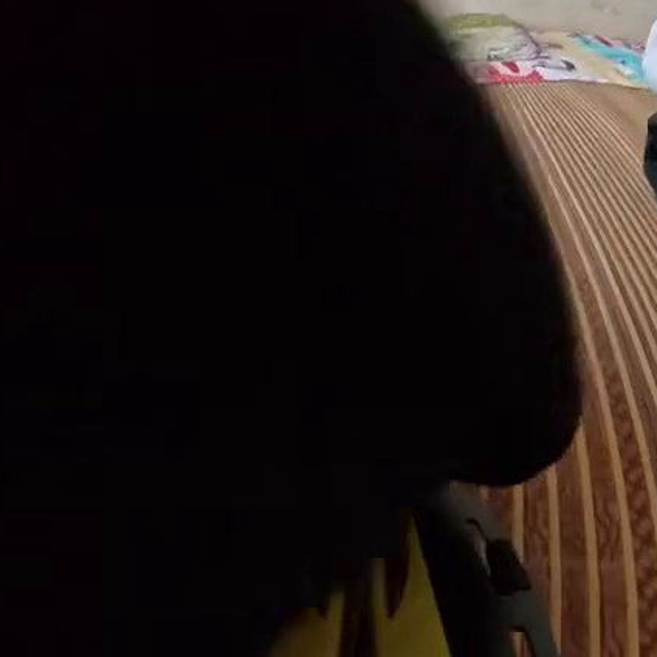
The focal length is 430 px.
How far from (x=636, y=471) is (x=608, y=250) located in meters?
0.190

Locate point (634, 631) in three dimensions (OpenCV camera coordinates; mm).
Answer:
(112, 98, 104)

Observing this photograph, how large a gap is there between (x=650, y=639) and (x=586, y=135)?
1.828 feet

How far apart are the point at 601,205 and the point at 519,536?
1.036 feet

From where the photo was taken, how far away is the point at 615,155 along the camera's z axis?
42.4 centimetres

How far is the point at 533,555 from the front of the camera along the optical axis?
5.51 inches

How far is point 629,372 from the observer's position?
0.646 feet

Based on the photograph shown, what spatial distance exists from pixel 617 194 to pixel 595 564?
1.155ft

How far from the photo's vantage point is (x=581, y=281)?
0.264 m

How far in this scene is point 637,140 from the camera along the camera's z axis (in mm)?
450

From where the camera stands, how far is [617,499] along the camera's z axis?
147 millimetres

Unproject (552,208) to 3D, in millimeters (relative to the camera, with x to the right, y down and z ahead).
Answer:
(186, -114, 350)

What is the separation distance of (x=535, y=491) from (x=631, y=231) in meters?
0.253

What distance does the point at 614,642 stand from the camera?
0.104m

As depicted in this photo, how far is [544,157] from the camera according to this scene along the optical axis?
0.438 metres

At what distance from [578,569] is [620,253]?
0.789 feet

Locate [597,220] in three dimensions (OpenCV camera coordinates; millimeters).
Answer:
(210, -101, 318)

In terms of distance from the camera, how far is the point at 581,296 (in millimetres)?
252
